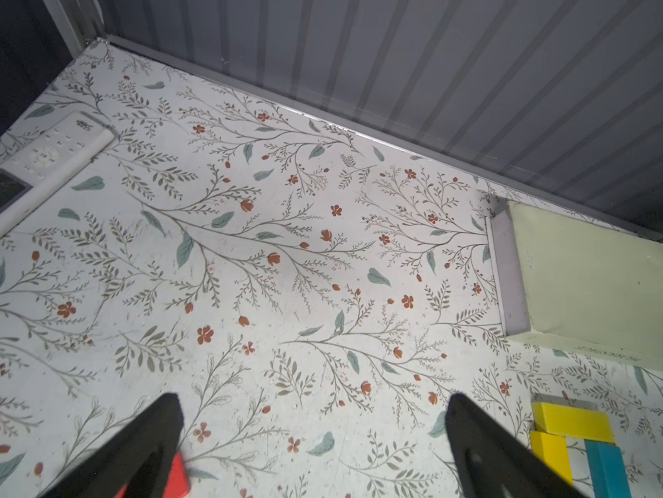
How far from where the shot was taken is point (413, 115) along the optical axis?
464 mm

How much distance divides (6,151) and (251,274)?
297 millimetres

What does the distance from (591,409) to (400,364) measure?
0.828 ft

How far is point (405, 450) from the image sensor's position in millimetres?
282

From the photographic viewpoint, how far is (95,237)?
0.276 m

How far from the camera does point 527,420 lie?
0.334m

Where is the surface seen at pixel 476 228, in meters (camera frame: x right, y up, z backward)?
(0.215, 0.029, -0.433)

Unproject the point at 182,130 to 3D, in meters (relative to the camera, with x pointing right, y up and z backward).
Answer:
(-0.199, 0.147, -0.357)

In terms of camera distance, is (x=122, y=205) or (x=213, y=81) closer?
(x=122, y=205)

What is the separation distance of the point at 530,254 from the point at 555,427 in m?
0.185

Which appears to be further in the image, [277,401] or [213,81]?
[213,81]

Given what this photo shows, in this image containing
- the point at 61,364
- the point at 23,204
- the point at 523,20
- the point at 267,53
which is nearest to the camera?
the point at 61,364

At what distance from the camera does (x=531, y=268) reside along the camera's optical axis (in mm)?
371

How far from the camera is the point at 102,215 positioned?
0.287m

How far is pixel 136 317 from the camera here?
0.258 metres

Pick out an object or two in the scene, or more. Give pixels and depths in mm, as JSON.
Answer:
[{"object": "red block", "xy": [180, 477], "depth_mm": 211}]

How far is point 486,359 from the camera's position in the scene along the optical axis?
349mm

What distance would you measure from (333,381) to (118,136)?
0.373 metres
